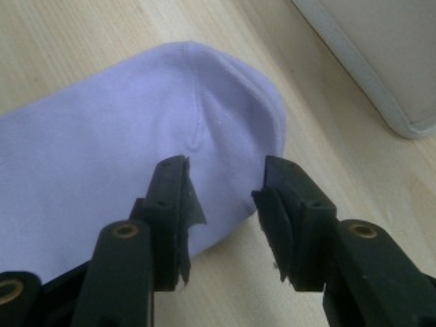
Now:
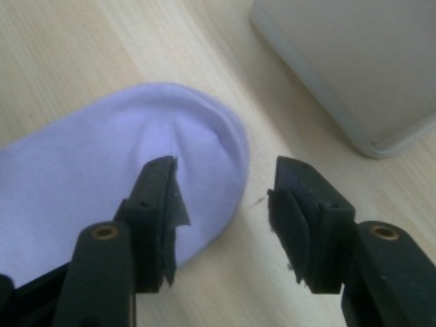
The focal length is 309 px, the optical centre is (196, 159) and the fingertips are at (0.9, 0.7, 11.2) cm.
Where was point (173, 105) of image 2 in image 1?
[200, 70]
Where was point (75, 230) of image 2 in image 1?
[90, 207]
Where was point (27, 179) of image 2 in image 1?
[36, 147]
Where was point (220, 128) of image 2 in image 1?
[252, 100]
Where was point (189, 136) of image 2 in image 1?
[217, 107]
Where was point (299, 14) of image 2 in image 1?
out of view
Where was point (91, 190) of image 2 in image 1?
[108, 163]
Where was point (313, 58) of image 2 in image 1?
[352, 27]
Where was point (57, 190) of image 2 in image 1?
[70, 161]
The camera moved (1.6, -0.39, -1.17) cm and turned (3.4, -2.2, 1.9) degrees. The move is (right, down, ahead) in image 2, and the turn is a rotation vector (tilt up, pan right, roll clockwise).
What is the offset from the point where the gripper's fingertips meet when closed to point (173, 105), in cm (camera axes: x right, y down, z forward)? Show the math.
Match in image 1: (200, 70)
Lens distortion: small
With the camera's turn undone = (200, 70) rotated by (-3.4, 2.2, -1.9) degrees = (209, 89)
Shift in x = 209 - 173 = 36 px
Pixels from centre = 209 - 196 = 13 px
Depth = (focal length × move right - pixels from centre × move ahead) / shift = (309 × 1.6 - 13 × (-1.17)) / 36 = (494.4 - (-15.21)) / 36 = 509.61 / 36 = 14.2 cm
Right of the camera = (x - centre x) × depth / focal length = (173 - 196) × 14.2 / 309 = -1.1 cm
Down from the camera = (y - centre y) × depth / focal length = (105 - 159) × 14.2 / 309 = -2.5 cm
From the fingertips = (right, down, depth) - fingertips = (-1.1, -2.5, 14.2) - (0.9, 0.7, 11.2) = (-2.0, -3.2, 3.0) cm
If I closed now, would that point be between the fingertips? no
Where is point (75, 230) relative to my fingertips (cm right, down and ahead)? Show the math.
Match in image 1: (90, 207)
Lens distortion: small
With the camera's turn undone = (90, 207) rotated by (-3.4, 2.2, -1.9) degrees = (104, 229)
Shift in x = 104 - 75 = 29 px
Pixels from centre = 104 - 196 = -92 px
Depth = (focal length × move right - pixels from centre × move ahead) / shift = (309 × 1.6 - (-92) × (-1.17)) / 29 = (494.4 - 107.64) / 29 = 386.76 / 29 = 13.3 cm
Right of the camera = (x - centre x) × depth / focal length = (75 - 196) × 13.3 / 309 = -5.2 cm
Down from the camera = (y - centre y) × depth / focal length = (230 - 159) × 13.3 / 309 = 3.1 cm
From the fingertips = (right, down, depth) - fingertips = (-5.2, 3.1, 13.3) - (0.9, 0.7, 11.2) = (-6.1, 2.4, 2.1) cm
If I closed now, would that point be between the fingertips? no
